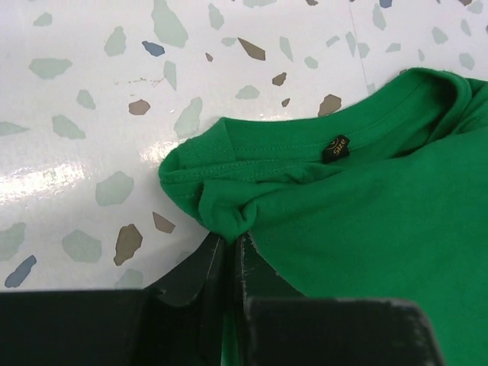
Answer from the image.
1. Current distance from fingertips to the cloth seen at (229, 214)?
Around 1.3 centimetres, I'd say.
